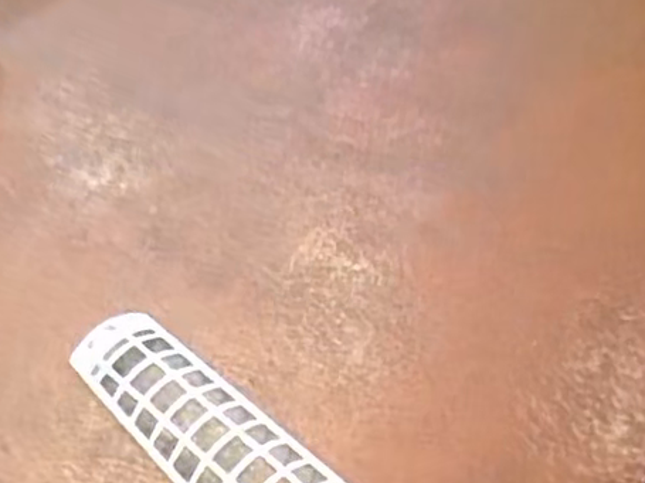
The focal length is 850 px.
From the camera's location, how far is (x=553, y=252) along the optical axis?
1.130 m

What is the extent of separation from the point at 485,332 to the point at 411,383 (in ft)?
0.375

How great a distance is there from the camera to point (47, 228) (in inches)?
52.51

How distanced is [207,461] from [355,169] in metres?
0.503

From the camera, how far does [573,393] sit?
956mm

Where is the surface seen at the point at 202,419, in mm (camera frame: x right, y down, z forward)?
(-138, 208, 998)

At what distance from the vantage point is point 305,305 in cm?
112.5

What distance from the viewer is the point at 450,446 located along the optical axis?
943mm

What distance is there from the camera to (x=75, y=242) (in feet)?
4.263

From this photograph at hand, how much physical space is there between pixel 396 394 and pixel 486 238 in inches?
11.79

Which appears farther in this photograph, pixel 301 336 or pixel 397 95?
pixel 397 95

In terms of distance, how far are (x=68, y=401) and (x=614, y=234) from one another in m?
0.733

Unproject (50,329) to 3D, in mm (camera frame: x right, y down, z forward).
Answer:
(-359, 122, 1200)

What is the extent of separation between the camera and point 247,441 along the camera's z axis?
3.164 feet

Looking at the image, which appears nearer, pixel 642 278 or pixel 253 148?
pixel 642 278

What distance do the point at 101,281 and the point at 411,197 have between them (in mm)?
446

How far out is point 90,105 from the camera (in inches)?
59.68

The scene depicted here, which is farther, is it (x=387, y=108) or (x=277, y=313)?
(x=387, y=108)

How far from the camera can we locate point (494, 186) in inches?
49.75

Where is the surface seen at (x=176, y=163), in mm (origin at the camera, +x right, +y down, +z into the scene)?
(-221, -117, 1406)

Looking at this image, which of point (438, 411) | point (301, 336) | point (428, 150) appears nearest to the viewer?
point (438, 411)

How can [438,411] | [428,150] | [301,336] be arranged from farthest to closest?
1. [428,150]
2. [301,336]
3. [438,411]

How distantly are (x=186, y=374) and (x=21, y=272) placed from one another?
1.212ft
